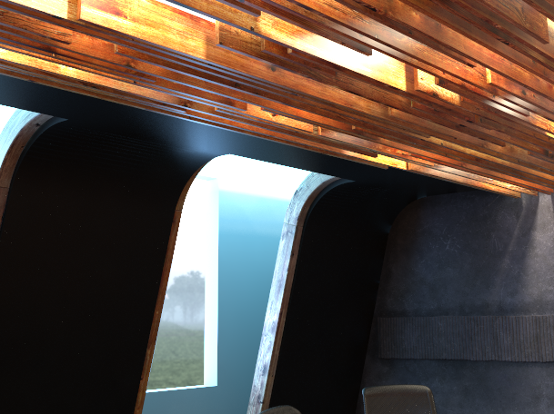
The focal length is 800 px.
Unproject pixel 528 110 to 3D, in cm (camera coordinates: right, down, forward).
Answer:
(151, -58, 471)

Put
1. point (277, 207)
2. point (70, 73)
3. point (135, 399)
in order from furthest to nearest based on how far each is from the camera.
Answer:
point (277, 207)
point (135, 399)
point (70, 73)

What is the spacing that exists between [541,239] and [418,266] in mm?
1467

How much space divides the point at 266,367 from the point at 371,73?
475cm

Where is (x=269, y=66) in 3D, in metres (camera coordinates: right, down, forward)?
(-0.04, -0.73, 4.07)

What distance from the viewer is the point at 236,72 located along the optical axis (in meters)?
3.91

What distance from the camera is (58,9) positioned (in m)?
3.19

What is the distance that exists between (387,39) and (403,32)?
6.5 inches

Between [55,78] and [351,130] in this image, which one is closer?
[55,78]

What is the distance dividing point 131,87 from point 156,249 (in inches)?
106

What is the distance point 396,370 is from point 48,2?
686 centimetres

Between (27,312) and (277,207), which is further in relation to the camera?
(277,207)

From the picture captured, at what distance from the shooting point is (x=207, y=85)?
421 centimetres

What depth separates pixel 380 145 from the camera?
19.1ft

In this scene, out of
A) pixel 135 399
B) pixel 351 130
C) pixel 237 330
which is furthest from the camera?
pixel 237 330

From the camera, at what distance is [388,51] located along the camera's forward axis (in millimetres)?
3652

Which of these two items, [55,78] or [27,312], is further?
[27,312]

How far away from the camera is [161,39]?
3515 millimetres

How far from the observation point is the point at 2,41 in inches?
136

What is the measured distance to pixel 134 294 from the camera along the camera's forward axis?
21.8ft

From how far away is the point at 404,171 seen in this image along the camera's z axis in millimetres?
7275

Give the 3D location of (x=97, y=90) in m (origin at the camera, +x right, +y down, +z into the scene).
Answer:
(-0.95, -0.62, 4.19)

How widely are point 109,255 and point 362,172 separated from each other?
2397 millimetres
